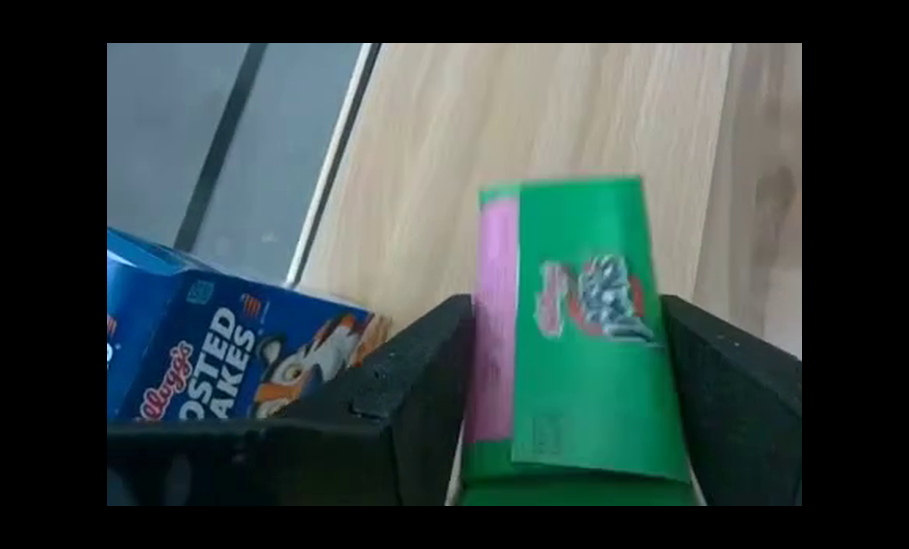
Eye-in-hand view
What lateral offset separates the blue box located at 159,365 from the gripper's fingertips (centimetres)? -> left 10.9
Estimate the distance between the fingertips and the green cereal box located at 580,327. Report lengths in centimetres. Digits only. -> 1.7
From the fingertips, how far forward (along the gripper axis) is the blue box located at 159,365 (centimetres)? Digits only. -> 2.1
